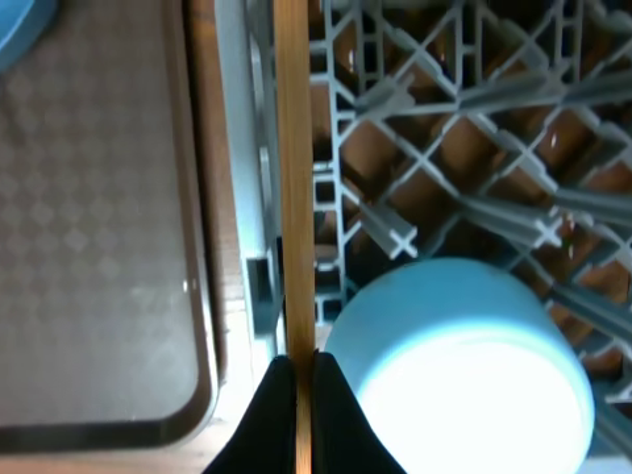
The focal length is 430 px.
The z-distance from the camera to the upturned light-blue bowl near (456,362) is 6.4 inches.
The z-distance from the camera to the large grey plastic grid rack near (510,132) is 9.2 inches.
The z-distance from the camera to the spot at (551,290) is 9.6 inches.
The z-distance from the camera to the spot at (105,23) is 8.7 inches.
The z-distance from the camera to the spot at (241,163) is 5.6 inches.
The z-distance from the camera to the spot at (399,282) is 7.7 inches.
